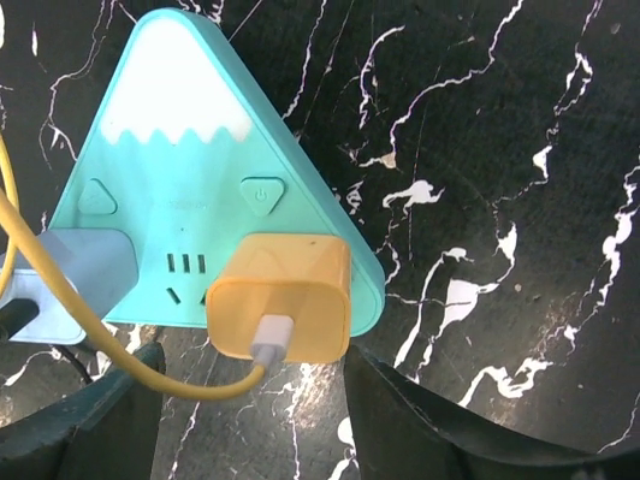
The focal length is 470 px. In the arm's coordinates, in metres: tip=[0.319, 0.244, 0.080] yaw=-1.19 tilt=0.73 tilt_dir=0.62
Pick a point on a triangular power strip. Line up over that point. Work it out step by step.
Triangular power strip: at (191, 165)
Going straight down, the gripper lands at: (254, 355)
Error right in the image ≈ -0.027 m
Error up in the image ≈ 0.061 m
Image right, in the arm's axes = (cos(yaw), sin(yaw)) = (cos(-1.19), sin(-1.19)) = (0.372, -0.928)
Image up, in the arm's axes = (-sin(yaw), cos(yaw)) = (0.928, 0.372)
Move = error right · image right + error up · image up = -0.027 · (0.372, -0.928) + 0.061 · (0.928, 0.372) = (0.047, 0.048) m
New position = tip + move = (0.319, 0.244) + (0.047, 0.048) = (0.366, 0.292) m
Length of the move = √(0.047² + 0.048²) = 0.067 m
Lined up before moving (within 0.02 m)? 0.067 ≥ 0.02, so no
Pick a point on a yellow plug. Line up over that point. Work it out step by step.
Yellow plug: at (291, 276)
Going straight down, the gripper lands at: (254, 355)
Error right in the image ≈ 0.013 m
Error up in the image ≈ 0.026 m
Image right, in the arm's axes = (cos(yaw), sin(yaw)) = (cos(-1.19), sin(-1.19)) = (0.372, -0.928)
Image up, in the arm's axes = (-sin(yaw), cos(yaw)) = (0.928, 0.372)
Move = error right · image right + error up · image up = 0.013 · (0.372, -0.928) + 0.026 · (0.928, 0.372) = (0.029, -0.002) m
New position = tip + move = (0.319, 0.244) + (0.029, -0.002) = (0.348, 0.242) m
Length of the move = √(0.029² + (-0.002)²) = 0.029 m
Lined up before moving (within 0.02 m)? 0.029 ≥ 0.02, so no
